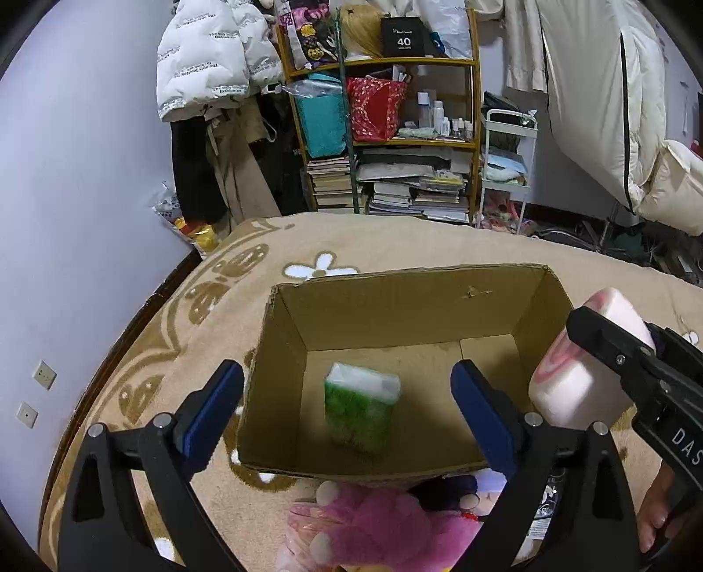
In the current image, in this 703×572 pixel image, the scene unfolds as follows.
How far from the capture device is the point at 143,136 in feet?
2.495

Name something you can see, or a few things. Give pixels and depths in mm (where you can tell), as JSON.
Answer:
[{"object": "cardboard box", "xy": [408, 308], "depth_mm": 235}, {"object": "green tissue pack", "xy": [360, 414]}]

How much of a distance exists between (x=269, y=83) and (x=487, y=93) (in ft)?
2.497

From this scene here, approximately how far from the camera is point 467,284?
0.705 ft

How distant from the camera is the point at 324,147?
0.918m

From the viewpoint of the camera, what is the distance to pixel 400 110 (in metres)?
0.858

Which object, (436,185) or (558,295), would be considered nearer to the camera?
(558,295)

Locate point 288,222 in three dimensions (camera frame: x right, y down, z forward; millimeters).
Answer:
(-123, -134, 540)

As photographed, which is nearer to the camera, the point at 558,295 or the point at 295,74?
the point at 558,295

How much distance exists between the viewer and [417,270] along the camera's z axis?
0.680ft

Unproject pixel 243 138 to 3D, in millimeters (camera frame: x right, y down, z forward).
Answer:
(-409, -581, 889)

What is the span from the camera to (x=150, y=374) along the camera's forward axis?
0.301 metres

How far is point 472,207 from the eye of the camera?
0.978 metres

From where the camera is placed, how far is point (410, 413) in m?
0.232

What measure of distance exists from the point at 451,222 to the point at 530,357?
3.045 ft

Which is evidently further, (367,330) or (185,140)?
(185,140)

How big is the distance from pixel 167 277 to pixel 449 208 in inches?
50.99

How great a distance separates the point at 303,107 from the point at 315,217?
1.863 ft
